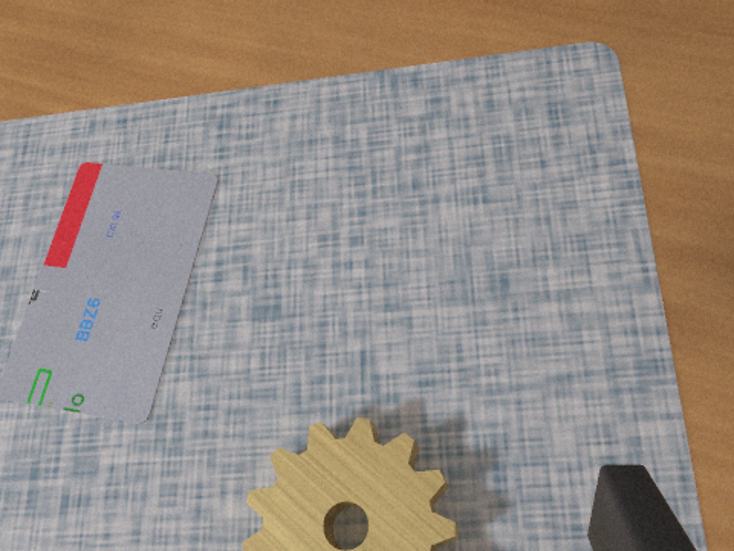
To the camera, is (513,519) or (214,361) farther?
(214,361)

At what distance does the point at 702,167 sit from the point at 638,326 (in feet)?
0.18

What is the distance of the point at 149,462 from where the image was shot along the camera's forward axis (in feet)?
0.74

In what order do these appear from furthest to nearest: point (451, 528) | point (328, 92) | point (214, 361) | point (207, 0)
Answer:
point (207, 0) > point (328, 92) > point (214, 361) > point (451, 528)

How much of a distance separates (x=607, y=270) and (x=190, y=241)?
13.1 centimetres

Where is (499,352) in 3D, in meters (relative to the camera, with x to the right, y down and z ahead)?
(0.038, 0.022, 0.219)

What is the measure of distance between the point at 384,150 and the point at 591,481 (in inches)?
4.71

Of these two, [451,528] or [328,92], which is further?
[328,92]

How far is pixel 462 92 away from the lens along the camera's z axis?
0.834 feet

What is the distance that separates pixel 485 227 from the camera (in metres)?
0.23

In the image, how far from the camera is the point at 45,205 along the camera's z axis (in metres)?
0.27

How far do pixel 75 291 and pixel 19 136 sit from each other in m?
0.07

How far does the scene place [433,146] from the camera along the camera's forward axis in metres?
0.25

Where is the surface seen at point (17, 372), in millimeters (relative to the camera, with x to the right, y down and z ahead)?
(-112, 31, 244)

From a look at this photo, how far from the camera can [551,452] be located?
8.13 inches

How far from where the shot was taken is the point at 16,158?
279 mm

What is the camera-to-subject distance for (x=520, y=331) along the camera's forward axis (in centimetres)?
22.0
